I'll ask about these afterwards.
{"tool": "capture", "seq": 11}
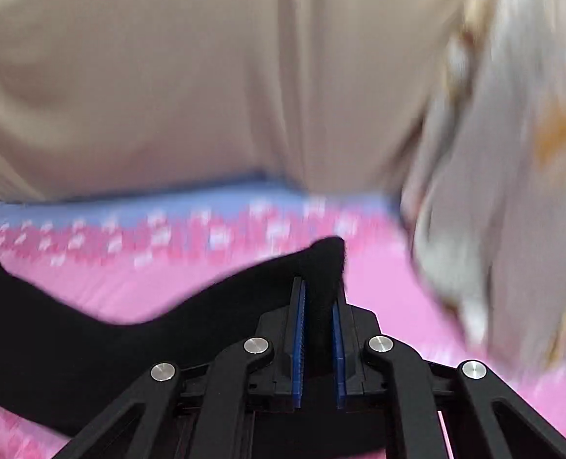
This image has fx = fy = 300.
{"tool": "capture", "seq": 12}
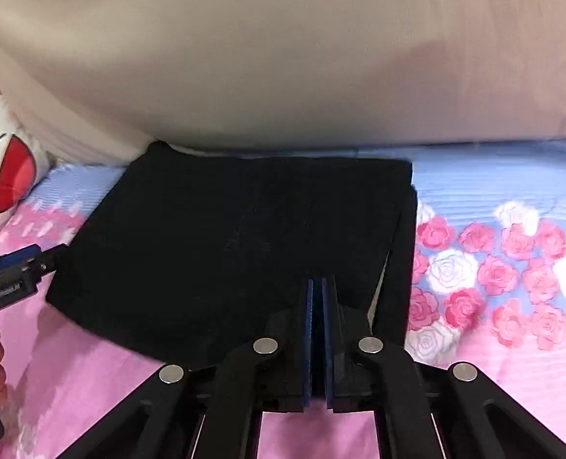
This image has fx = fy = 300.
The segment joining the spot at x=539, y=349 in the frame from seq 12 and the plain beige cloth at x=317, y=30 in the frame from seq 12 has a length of 25.1 cm.
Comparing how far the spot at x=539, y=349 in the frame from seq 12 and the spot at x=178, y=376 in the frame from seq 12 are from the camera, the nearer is the spot at x=178, y=376 in the frame from seq 12.
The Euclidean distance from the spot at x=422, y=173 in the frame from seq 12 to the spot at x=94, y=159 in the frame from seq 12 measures 53.5 cm.
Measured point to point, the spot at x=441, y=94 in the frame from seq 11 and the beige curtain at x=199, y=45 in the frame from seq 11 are 33.5 cm apart.
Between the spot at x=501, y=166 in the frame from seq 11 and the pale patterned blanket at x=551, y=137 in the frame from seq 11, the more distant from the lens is the spot at x=501, y=166 in the frame from seq 11.
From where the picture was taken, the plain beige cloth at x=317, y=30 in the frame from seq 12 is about 16.0 cm away.
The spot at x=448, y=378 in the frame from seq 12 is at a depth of 6.5 cm.
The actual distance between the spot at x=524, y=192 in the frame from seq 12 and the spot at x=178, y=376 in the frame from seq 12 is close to 28.2 cm.
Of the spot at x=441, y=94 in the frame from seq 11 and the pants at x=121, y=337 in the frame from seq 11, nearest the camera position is the pants at x=121, y=337 in the frame from seq 11.
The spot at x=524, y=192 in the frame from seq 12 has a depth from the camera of 20.1 cm.
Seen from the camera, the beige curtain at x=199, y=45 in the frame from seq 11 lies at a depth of 34.6 cm.
